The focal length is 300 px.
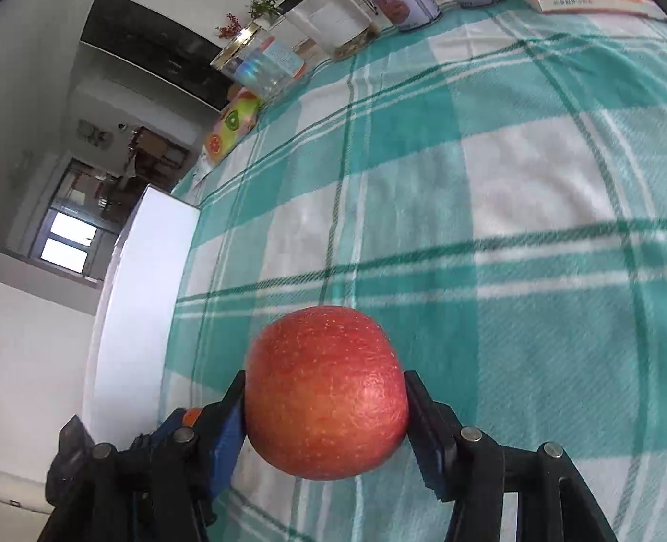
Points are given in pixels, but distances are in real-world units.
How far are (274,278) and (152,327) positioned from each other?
0.793 ft

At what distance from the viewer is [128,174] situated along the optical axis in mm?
3309

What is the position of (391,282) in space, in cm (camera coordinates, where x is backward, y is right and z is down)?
(-15.8, 3.2, 0.6)

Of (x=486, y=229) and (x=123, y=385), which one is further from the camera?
(x=123, y=385)

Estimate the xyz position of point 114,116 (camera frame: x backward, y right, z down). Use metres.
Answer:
(-3.037, -3.187, -2.415)

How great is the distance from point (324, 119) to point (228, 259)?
18.1 cm

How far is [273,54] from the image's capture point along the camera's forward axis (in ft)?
1.045

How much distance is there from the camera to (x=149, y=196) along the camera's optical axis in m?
0.368

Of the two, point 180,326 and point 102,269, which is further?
point 102,269

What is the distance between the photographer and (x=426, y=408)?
0.254 feet

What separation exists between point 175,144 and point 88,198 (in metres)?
2.209

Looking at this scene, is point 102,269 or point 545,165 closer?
point 545,165

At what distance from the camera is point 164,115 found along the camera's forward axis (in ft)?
11.353

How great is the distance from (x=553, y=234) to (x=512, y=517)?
125 millimetres

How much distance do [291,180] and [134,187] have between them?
459.8 centimetres

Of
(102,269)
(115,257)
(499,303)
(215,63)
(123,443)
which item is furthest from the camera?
(102,269)

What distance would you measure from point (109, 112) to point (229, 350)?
4.850m

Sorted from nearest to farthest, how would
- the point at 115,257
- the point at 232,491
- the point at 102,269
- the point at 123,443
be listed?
the point at 232,491, the point at 123,443, the point at 115,257, the point at 102,269

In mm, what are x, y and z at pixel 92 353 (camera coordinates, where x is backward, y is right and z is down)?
(-465, -526, 163)

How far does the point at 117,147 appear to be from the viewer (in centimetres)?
360.6

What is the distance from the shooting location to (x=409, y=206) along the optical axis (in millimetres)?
169

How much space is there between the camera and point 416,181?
17.2cm

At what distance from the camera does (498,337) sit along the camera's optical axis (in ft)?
0.366
